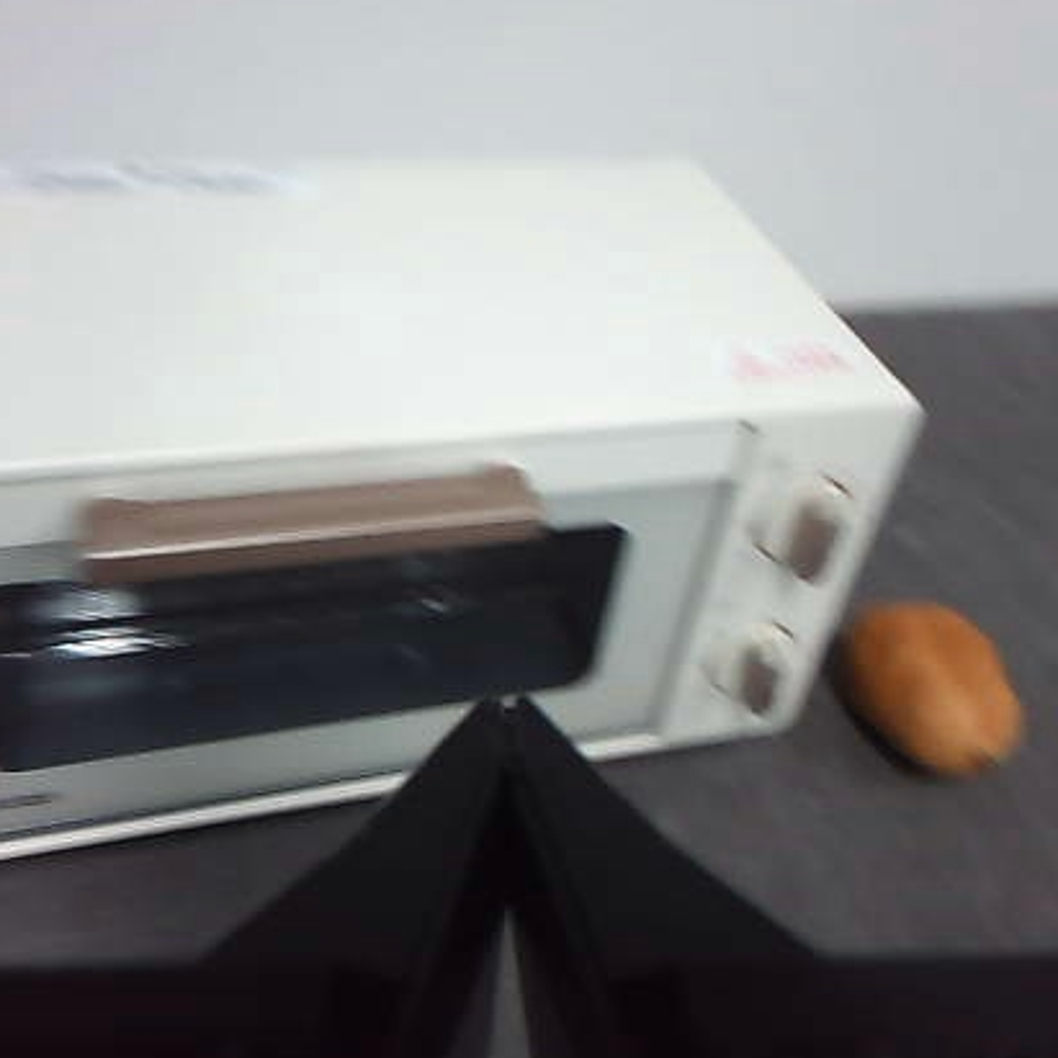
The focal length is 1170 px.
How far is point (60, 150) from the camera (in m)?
0.69
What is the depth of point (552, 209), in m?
0.50
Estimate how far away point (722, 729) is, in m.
0.51
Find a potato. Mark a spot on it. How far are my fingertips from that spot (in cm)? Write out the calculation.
Where the fingertips would meet: at (512, 781), depth ≈ 12.3 cm
Potato: at (933, 691), depth ≈ 51.3 cm
Forward = object depth − fingertip depth = 51.3 − 12.3 = 39.0 cm
Right of the fingertips ≈ 18.7 cm
Down from the fingertips ≈ 5.4 cm
Distance = √(forward² + right² + down²) = √(39.0² + 18.7² + 5.4²) = 43.6 cm
